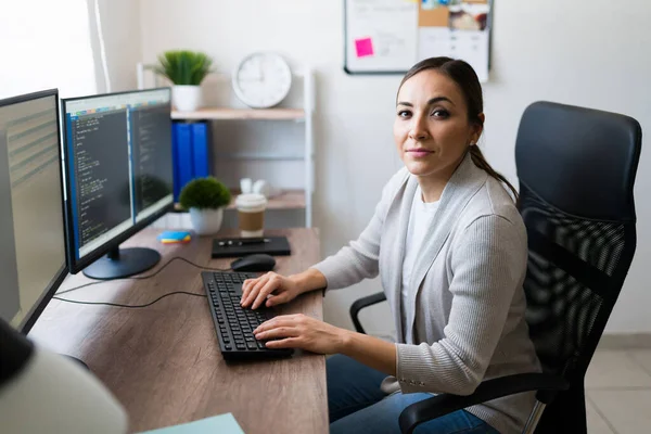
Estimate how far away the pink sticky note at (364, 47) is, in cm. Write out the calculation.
Opposite edges: (362, 38), (365, 57)
Actual size: about 7.8 cm
Apparent size = sqrt((365 - 362)^2 + (57 - 38)^2) = 19 px
Focal length: about 650 px
Distance = focal length * actual size / apparent size = 650 * 7.8 / 19 = 266.8 cm
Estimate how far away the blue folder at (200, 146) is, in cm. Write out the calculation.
Opposite edges: (199, 122), (202, 177)
Actual size: about 20.5 cm
Apparent size = sqrt((202 - 199)^2 + (177 - 122)^2) = 55 px
Distance = focal length * actual size / apparent size = 650 * 20.5 / 55 = 242.3 cm
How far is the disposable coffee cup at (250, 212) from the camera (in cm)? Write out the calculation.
Opposite edges: (250, 193), (250, 236)
Actual size: about 13.4 cm
Apparent size = 236 - 193 = 43 px
Distance = focal length * actual size / apparent size = 650 * 13.4 / 43 = 202.6 cm
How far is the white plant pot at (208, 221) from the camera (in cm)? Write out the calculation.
Opposite edges: (190, 219), (222, 219)
Actual size: about 10.2 cm
Apparent size = 222 - 190 = 32 px
Distance = focal length * actual size / apparent size = 650 * 10.2 / 32 = 207.2 cm
